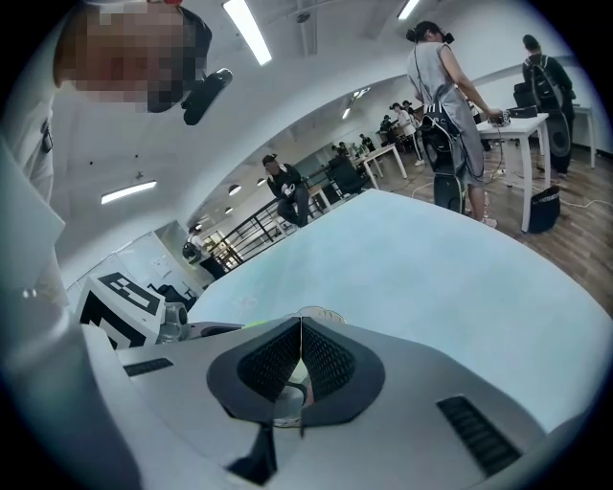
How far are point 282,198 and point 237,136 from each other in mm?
1823

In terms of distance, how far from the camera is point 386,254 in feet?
0.81

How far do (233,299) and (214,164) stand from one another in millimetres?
3346

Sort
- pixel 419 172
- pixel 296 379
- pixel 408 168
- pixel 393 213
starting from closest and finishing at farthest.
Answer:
pixel 296 379 < pixel 393 213 < pixel 419 172 < pixel 408 168

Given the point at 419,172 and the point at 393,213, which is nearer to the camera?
the point at 393,213

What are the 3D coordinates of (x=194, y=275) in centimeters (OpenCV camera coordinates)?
(-270.0, 71.4, 296.3)

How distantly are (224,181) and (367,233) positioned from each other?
11.598ft

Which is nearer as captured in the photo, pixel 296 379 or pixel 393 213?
pixel 296 379

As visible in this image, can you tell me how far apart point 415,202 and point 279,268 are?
44.8 cm

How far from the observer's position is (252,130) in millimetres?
2309

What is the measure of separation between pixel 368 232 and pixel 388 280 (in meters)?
0.17

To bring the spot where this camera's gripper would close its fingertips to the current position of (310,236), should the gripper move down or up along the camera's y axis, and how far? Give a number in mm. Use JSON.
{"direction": "up", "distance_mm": 86}

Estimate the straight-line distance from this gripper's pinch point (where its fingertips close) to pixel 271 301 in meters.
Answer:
0.26

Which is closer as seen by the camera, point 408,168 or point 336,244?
point 336,244

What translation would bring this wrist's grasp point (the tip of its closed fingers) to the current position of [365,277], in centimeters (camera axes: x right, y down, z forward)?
(10.9, 0.1, 13.1)

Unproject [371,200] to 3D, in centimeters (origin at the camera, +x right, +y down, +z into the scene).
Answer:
(23.8, -16.7, 49.5)

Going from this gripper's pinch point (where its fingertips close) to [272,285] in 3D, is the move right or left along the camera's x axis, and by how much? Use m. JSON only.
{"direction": "left", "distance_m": 0.092}

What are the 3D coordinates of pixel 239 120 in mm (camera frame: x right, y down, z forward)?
(-1320, -2495, 2182)

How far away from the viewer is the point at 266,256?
0.66m

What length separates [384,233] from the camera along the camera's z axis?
0.30 m

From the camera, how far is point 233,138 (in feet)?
7.71

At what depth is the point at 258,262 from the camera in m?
0.66

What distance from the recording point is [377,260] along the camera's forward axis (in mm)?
249

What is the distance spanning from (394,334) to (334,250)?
0.830 ft

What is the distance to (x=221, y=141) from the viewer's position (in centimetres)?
235.2

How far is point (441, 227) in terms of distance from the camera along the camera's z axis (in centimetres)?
20.6

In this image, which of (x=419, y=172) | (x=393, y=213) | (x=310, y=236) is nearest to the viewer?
(x=393, y=213)
